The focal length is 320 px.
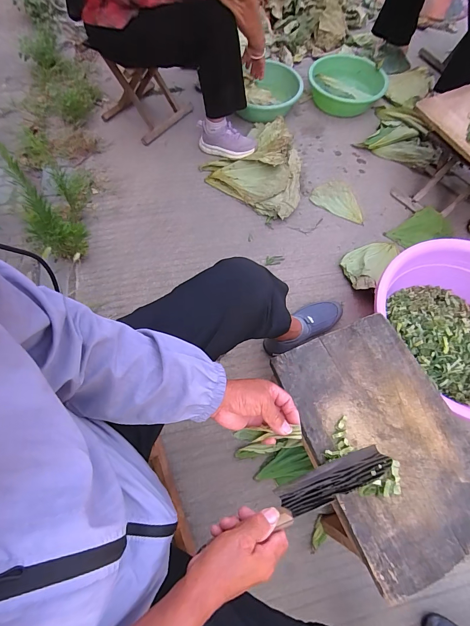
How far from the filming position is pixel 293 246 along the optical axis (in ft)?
3.78

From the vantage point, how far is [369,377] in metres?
0.67

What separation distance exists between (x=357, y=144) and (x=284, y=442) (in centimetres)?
124.8

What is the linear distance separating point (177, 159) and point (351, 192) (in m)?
0.72

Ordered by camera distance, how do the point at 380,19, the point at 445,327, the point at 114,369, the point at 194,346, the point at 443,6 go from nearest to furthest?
the point at 114,369 → the point at 194,346 → the point at 445,327 → the point at 380,19 → the point at 443,6

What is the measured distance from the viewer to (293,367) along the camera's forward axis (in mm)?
663

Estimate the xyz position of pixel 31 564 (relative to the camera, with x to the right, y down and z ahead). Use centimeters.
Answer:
(-13.8, 17.1, 21.7)

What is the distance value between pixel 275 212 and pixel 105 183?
658 mm

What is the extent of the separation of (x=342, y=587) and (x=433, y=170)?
144.1cm

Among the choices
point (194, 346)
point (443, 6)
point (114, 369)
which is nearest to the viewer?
point (114, 369)

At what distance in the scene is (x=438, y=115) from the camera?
3.373 feet

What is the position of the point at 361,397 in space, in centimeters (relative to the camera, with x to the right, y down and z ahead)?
(25.6, 17.1, 64.7)

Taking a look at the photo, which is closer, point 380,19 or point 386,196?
point 386,196

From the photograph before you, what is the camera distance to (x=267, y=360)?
37.68 inches

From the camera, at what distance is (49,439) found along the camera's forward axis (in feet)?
0.86

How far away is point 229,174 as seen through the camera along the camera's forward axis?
124.3 centimetres

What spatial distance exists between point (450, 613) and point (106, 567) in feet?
2.90

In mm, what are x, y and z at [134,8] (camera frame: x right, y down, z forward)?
(-303, -918, 967)

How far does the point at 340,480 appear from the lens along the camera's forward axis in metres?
0.47

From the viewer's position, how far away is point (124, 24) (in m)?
1.01

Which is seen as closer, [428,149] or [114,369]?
[114,369]

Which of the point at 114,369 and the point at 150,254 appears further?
the point at 150,254

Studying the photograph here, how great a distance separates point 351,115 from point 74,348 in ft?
5.28
